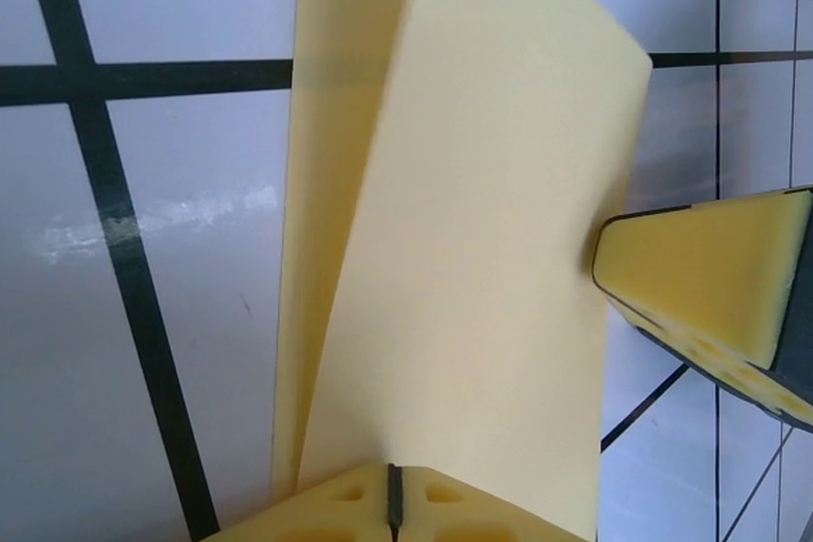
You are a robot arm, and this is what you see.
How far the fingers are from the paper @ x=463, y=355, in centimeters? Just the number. 2.9
